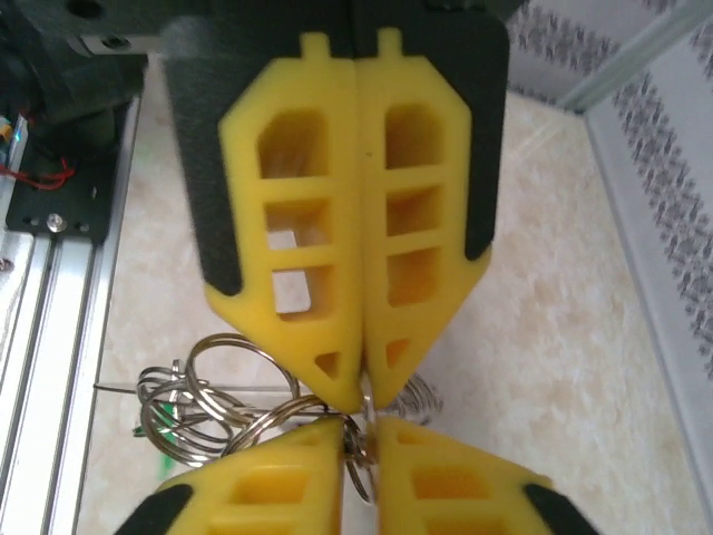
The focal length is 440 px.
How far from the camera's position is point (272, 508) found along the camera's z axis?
59 millimetres

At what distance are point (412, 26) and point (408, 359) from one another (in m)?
0.056

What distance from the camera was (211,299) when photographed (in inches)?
2.68

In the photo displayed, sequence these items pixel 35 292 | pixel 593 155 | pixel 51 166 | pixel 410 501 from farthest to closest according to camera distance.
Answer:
pixel 593 155, pixel 51 166, pixel 35 292, pixel 410 501

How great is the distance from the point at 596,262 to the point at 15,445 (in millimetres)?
706

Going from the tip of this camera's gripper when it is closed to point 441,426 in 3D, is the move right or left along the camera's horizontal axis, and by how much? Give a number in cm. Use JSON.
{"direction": "right", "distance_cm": 8.6}

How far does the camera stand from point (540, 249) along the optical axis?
0.610m

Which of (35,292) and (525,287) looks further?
(525,287)

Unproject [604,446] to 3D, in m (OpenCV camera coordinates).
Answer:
(0.302, 0.212, 0.529)

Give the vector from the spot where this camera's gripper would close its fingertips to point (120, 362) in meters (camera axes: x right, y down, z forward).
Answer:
(-0.189, 0.037, 0.254)

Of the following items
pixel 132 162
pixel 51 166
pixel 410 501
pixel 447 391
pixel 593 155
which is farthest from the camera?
pixel 593 155

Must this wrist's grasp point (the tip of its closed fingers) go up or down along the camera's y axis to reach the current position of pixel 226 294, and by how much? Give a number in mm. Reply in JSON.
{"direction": "up", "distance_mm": 32}

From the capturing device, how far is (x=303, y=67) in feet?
0.201

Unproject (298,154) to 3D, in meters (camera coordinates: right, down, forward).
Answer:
(-0.010, -0.021, 0.078)

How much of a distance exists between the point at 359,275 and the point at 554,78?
0.876 meters

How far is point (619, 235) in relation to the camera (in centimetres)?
70.5

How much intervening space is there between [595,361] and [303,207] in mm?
612

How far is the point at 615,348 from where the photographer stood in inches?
23.67

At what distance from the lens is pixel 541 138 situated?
0.710 meters

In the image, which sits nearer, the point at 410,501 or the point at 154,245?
the point at 410,501

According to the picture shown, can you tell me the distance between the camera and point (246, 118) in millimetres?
61

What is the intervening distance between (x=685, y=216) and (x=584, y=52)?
320mm

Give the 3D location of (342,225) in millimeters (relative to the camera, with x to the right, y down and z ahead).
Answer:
(-2, -7, 70)

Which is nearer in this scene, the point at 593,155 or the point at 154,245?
the point at 154,245

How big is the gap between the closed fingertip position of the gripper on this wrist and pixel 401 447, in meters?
0.021

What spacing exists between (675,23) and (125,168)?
2.668 ft

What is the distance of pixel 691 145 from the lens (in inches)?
25.95
